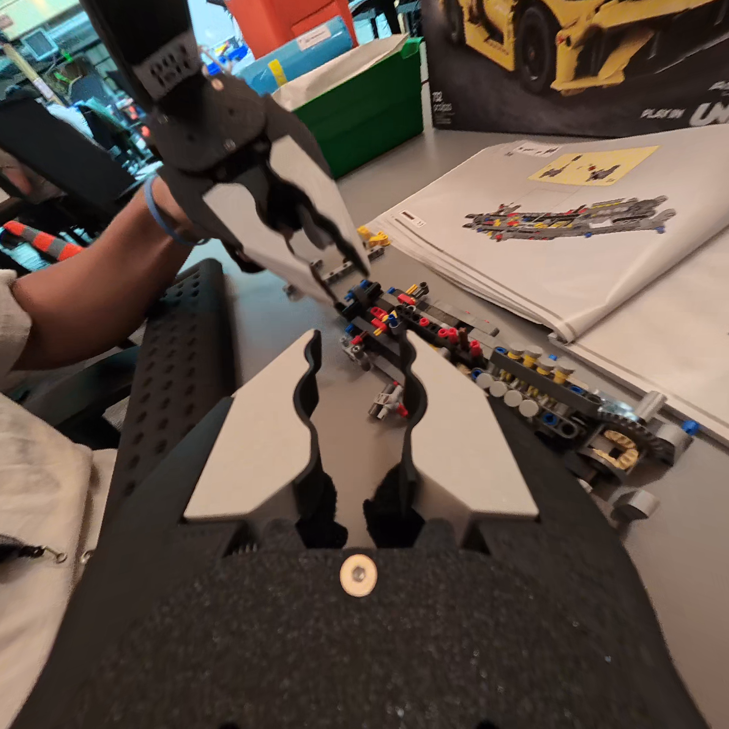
**Question:** What is the distance between the camera and the open instruction booklet seen at column 552, row 244 in meters? Number only.
**Answer:** 0.234

**Question:** What is the distance between the camera and the chassis seen at column 493, row 363 in meters? Number only.
**Answer:** 0.162

**Question:** What is the distance between the camera and the point at column 650, row 332 in meters? Number only.
**Answer:** 0.176

**Question:** What is the distance between the camera and the point at column 555, row 218 in meters? Number only.
**Answer:** 0.253

